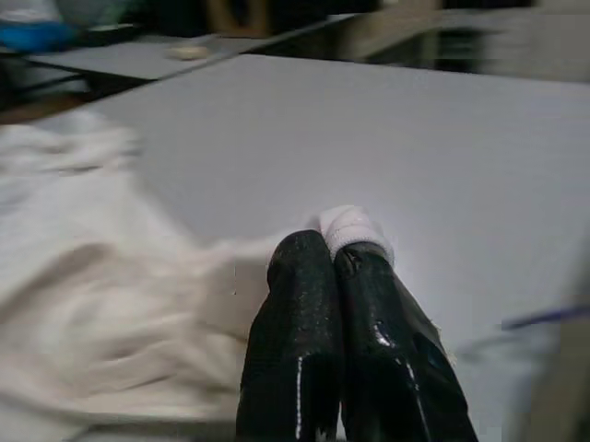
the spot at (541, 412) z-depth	16 cm.
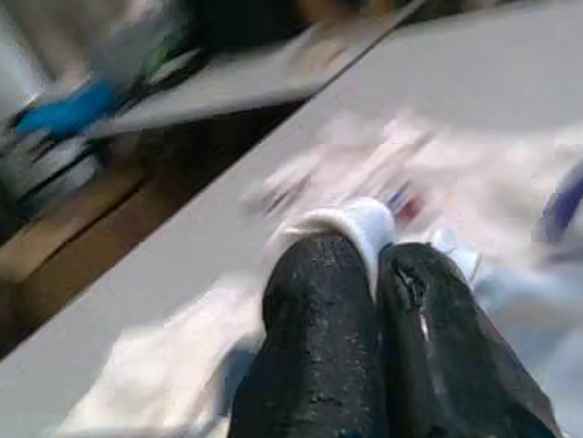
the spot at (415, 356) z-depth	7 cm.
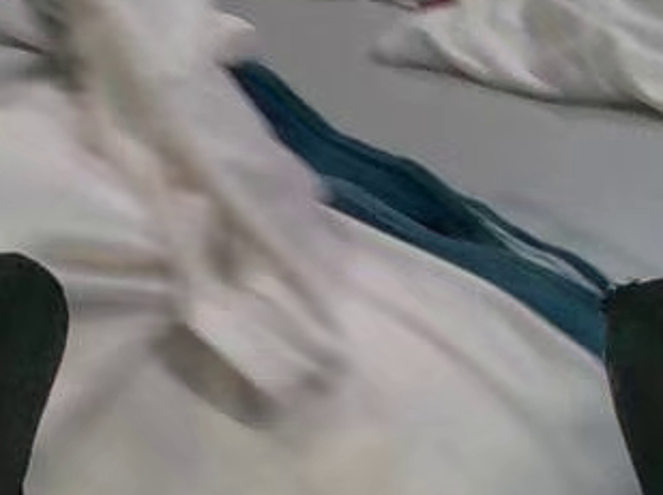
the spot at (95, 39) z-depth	23 cm.
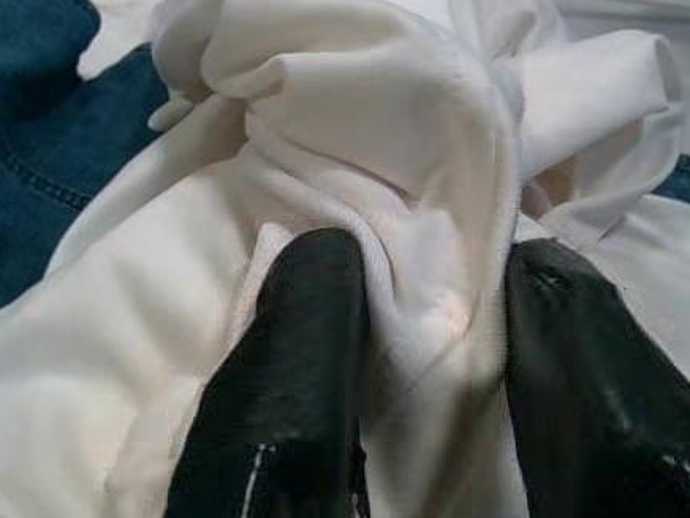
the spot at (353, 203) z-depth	10 cm.
